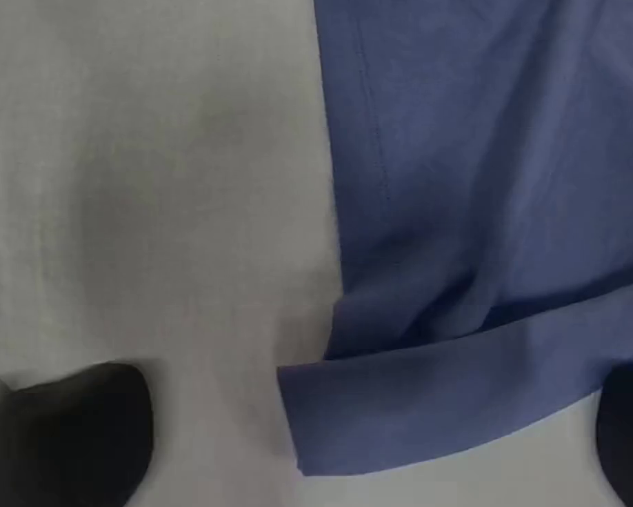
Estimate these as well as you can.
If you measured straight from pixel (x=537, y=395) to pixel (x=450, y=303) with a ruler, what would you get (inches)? 2.0
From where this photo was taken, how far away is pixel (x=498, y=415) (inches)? 5.1
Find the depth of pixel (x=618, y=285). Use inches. 5.7
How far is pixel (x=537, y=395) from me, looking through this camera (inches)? 5.1
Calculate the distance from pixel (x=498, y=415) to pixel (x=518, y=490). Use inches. 1.6
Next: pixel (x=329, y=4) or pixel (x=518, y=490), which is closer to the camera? pixel (x=518, y=490)
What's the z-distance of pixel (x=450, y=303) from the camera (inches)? 5.5
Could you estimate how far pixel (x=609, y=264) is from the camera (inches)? 5.8
